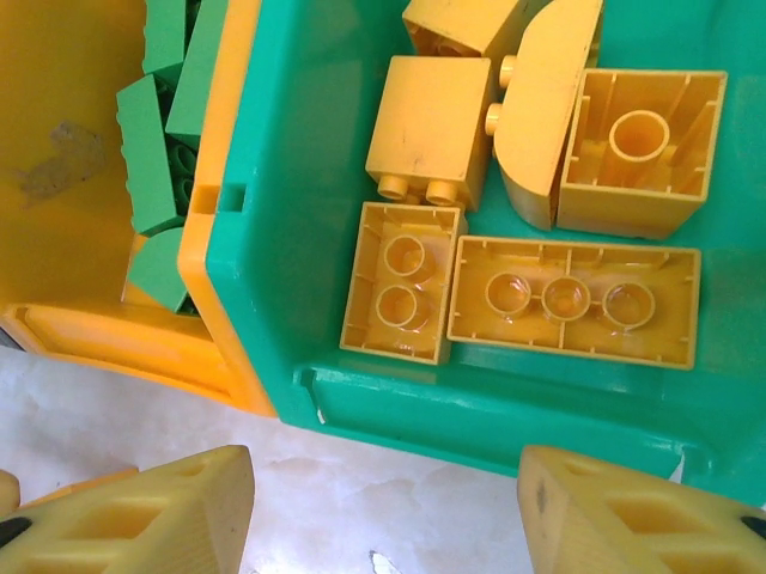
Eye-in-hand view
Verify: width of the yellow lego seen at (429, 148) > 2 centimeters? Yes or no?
yes
